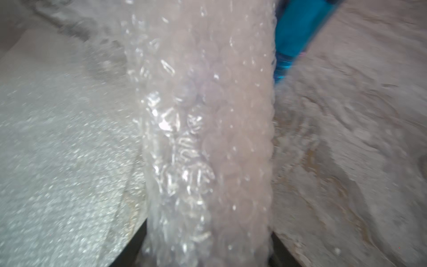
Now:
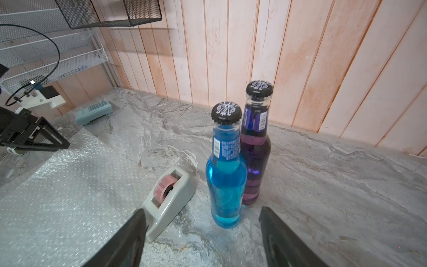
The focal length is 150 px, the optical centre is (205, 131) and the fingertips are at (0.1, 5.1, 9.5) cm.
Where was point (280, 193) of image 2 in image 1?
[327, 49]
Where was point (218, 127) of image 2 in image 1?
out of view
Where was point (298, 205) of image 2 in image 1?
[345, 60]
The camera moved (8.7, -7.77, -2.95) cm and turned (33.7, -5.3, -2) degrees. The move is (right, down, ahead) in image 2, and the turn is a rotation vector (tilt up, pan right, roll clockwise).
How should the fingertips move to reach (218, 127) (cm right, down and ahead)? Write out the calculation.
In image 1: out of view, so can't triangulate
Depth by eye ≈ 13.7 cm
Right of the camera = (x − centre x) × depth ÷ focal length = (218 − 205) × 13.7 ÷ 150 = 1.2 cm
Down from the camera = (y − centre y) × depth ÷ focal length = (127 − 131) × 13.7 ÷ 150 = -0.4 cm
Offset = (right, down, depth) − fingertips = (1.2, -0.4, 13.7) − (0.1, 5.1, 9.5) = (1.1, -5.5, 4.2) cm
Between the fingers? no
